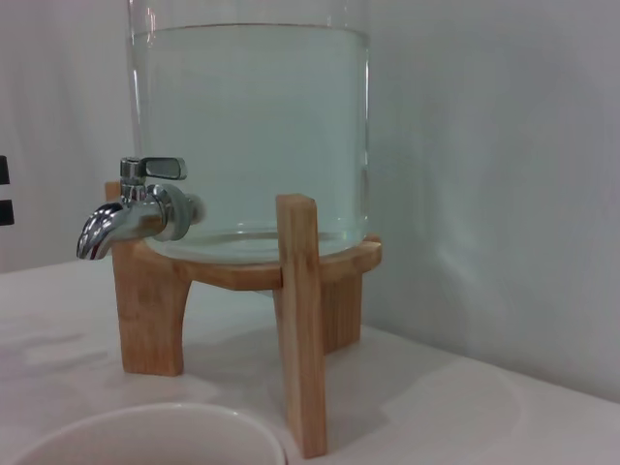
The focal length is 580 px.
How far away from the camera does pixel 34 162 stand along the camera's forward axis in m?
1.016

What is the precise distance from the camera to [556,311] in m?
0.413

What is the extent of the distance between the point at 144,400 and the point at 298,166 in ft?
0.637

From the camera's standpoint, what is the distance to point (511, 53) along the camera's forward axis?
15.82 inches

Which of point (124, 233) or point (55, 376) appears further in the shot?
point (55, 376)

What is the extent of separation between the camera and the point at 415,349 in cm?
48.2

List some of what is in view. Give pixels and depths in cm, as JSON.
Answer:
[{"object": "chrome faucet", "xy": [137, 207], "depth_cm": 32.2}]

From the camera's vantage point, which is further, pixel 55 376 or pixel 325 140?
pixel 55 376

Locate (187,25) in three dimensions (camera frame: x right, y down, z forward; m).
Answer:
(-0.069, -0.112, 0.316)

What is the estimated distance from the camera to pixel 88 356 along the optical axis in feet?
1.555

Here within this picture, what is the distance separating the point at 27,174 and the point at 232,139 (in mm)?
858

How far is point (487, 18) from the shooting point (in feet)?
1.345

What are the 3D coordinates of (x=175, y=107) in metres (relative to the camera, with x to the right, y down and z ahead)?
(-0.079, -0.072, 0.329)

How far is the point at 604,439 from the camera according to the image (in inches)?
13.58

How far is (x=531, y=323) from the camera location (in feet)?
1.403

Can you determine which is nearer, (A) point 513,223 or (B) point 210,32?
(B) point 210,32

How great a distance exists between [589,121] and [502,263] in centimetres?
11.6

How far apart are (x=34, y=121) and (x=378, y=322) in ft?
2.441
